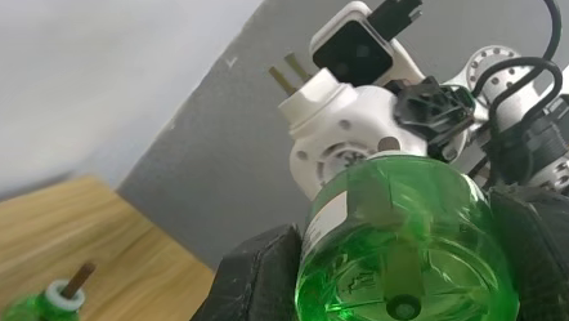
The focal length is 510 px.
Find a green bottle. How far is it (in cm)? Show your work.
Location: (406, 297)
Edges: (295, 302), (496, 240)
Size in the image = √((496 - 295)² + (302 - 240)²) = 210 px
Physical size ≈ 4.1 cm
Depth = focal length · physical size / size in the image = 510 · 4.1 / 210 = 10.0 cm
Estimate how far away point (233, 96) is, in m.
0.711
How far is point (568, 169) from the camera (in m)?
0.352
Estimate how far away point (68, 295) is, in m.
0.317
